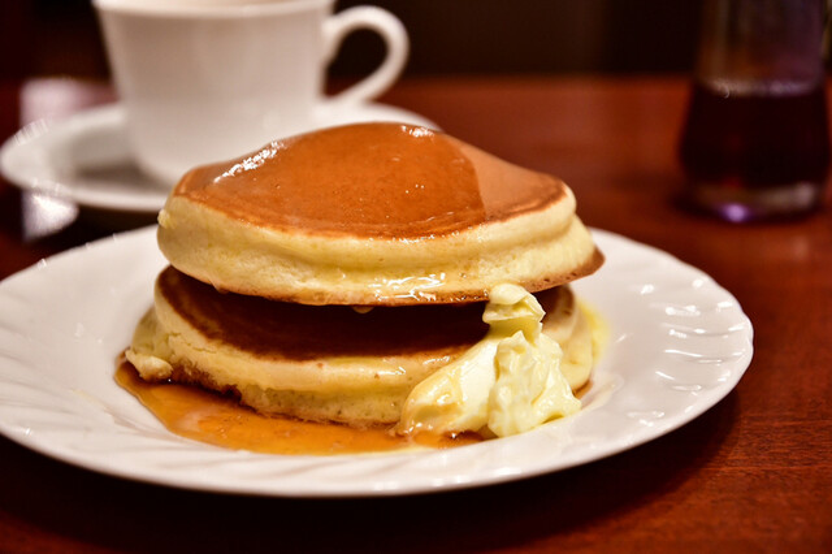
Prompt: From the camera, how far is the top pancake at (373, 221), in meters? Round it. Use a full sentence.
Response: In this image, the depth of the top pancake at (373, 221) is roughly 0.42 meters.

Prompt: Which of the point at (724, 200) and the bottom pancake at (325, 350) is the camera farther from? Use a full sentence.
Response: Between the bottom pancake at (325, 350) and the point at (724, 200), the one that lies farther from the camera is the point at (724, 200).

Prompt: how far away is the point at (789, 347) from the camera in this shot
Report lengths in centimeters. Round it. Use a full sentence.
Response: The distance between the lens and the point at (789, 347) is 49 centimeters.

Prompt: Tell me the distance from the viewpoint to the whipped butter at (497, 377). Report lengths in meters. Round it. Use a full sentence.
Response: The whipped butter at (497, 377) sits 0.41 meters from the camera.

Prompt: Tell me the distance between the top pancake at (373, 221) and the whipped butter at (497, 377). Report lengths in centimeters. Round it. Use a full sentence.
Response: The 3D distance between the top pancake at (373, 221) and the whipped butter at (497, 377) comes to 5 centimeters.

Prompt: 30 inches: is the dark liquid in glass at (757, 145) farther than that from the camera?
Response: no

